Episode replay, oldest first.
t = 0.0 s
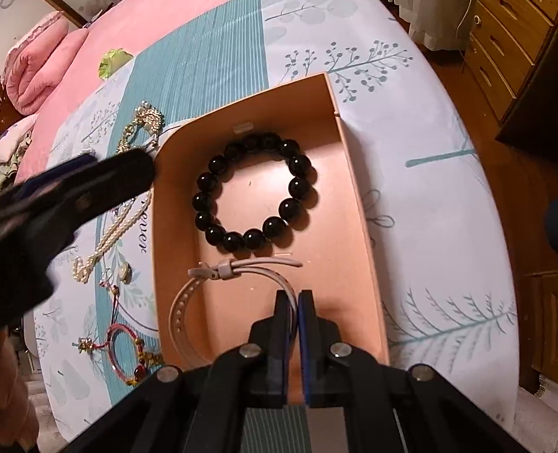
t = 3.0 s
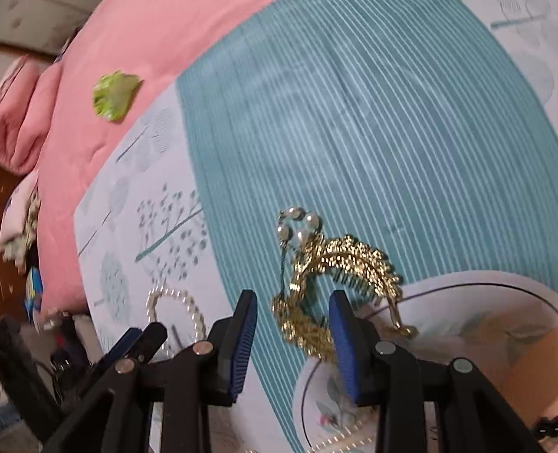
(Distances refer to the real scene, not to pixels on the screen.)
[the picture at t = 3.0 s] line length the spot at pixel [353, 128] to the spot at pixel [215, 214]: 10.7 centimetres
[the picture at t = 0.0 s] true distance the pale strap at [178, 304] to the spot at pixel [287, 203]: 8.9 centimetres
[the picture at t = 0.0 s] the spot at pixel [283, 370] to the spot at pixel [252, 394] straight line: 1.3 centimetres
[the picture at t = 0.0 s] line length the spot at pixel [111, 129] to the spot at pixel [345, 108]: 31.4 centimetres
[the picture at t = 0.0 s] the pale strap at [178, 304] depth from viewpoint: 13.5 centimetres
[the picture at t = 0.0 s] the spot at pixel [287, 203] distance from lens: 16.5 centimetres
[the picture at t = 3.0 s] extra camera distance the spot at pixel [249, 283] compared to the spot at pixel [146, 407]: 10.4 centimetres
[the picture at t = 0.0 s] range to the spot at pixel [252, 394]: 6.7 centimetres
